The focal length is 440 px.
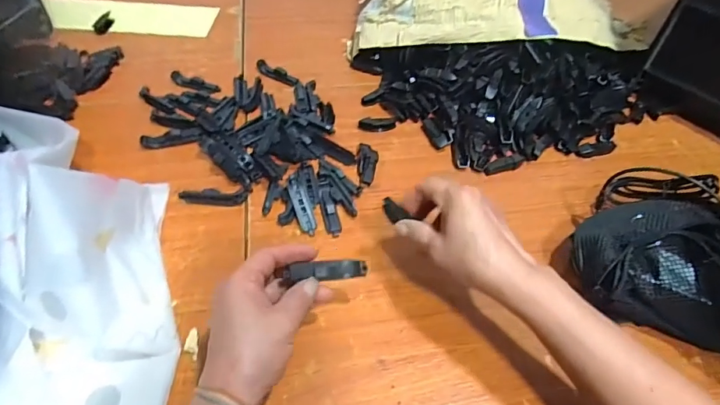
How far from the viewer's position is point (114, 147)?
0.579m

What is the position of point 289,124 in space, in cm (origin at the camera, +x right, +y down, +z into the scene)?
(-9.4, -10.4, 58.7)

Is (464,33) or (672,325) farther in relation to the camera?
(464,33)

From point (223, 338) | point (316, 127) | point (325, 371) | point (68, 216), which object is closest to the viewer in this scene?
point (223, 338)

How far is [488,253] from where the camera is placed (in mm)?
338

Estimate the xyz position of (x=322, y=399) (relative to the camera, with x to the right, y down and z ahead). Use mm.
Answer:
(-33, 173, 386)

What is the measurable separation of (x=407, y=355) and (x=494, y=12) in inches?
18.64

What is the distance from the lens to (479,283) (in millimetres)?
341

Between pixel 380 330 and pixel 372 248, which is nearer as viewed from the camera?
pixel 380 330

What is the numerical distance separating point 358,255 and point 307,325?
93mm

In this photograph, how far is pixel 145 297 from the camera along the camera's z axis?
0.411 meters

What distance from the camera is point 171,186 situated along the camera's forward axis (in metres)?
0.532

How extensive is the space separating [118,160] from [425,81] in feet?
1.395

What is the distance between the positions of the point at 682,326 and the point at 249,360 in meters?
0.387

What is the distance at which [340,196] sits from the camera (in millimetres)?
515

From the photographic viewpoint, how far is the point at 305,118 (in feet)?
1.938

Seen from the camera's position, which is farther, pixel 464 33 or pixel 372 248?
pixel 464 33

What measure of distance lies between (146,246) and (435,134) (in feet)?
1.224

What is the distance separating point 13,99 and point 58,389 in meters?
0.430

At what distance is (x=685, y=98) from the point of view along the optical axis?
647mm

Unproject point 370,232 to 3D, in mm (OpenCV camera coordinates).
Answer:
(12, 34, 496)

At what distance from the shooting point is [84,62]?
0.646 m

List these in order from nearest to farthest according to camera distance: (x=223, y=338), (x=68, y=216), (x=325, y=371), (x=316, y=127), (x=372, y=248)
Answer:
(x=223, y=338) → (x=68, y=216) → (x=325, y=371) → (x=372, y=248) → (x=316, y=127)
